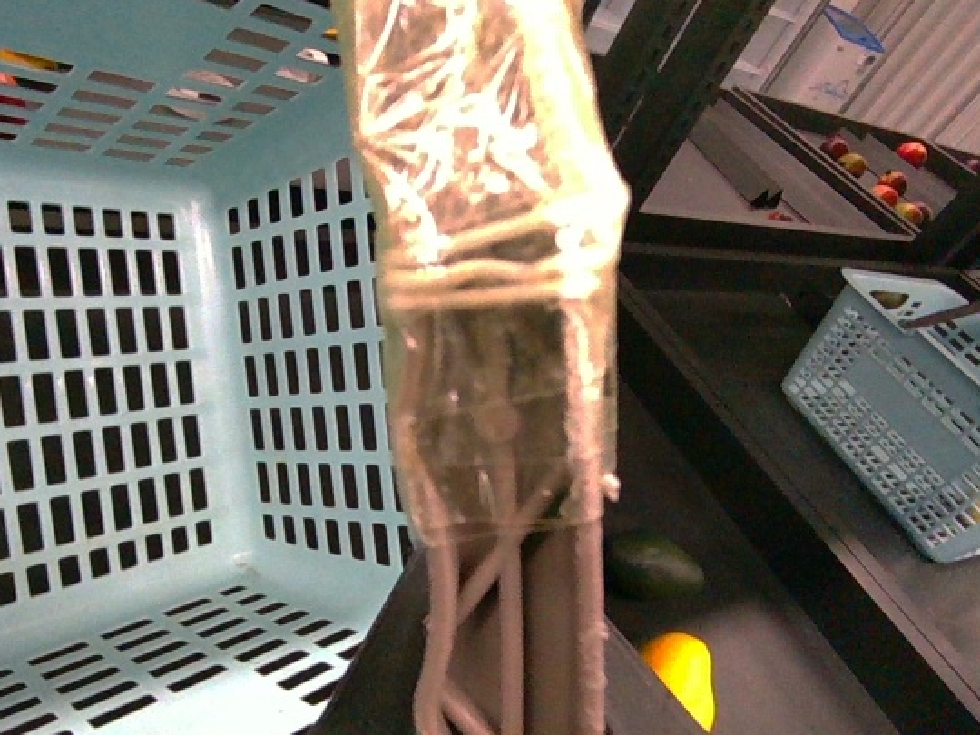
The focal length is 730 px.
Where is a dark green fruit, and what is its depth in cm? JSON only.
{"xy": [656, 563], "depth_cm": 67.7}
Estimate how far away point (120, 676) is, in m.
0.284
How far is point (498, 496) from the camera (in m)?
0.068
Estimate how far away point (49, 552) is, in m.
0.313
